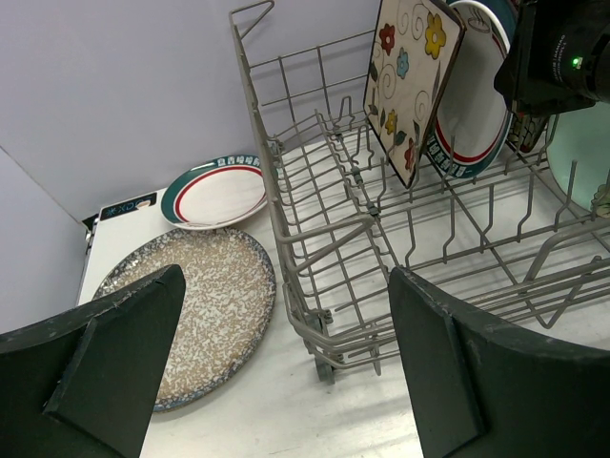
From where the picture was taken, pixel (224, 384) is about forty-three centimetres away.
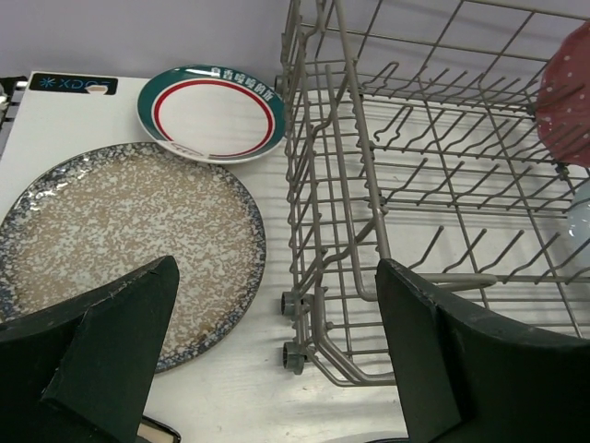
From where the picture was taken, pixel (407, 246) is about forty-five centimetres away.
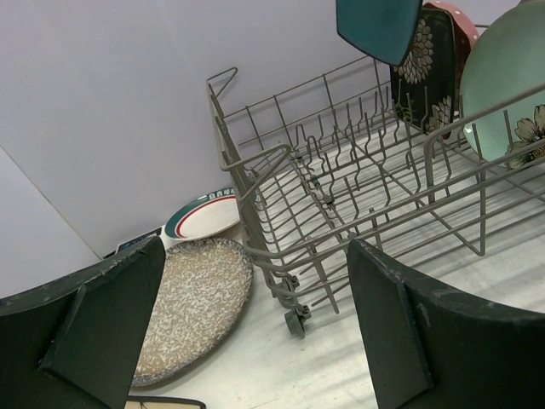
From where the picture was taken, pixel (20, 250) is about fifty-five centimetres away.
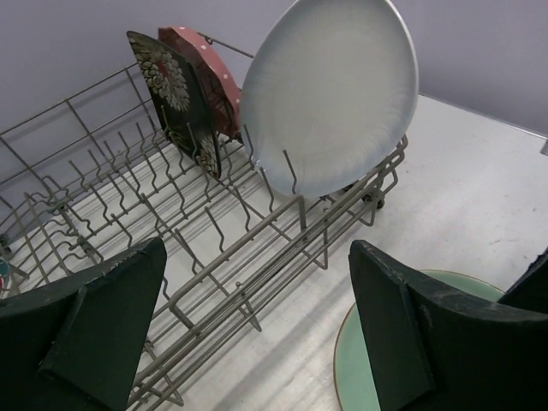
From where the picture was taken, pixel (394, 135) is about thirty-two centimetres away.
